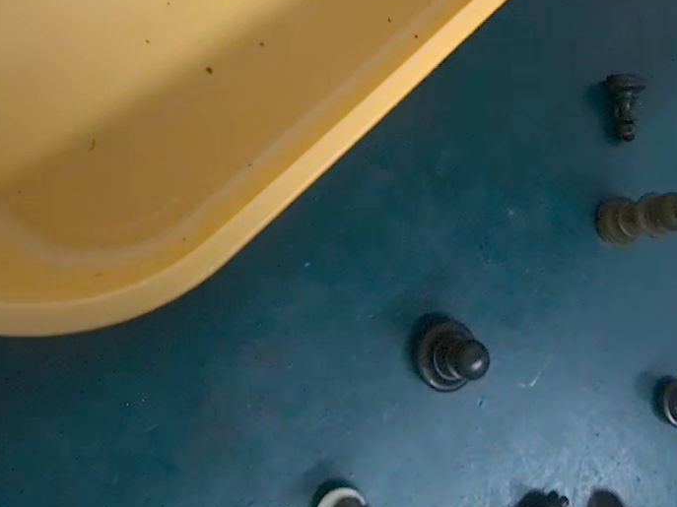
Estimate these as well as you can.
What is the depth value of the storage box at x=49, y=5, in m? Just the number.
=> 0.205
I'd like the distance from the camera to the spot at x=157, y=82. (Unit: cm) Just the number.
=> 20.8
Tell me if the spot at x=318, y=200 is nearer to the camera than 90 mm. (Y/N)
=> N
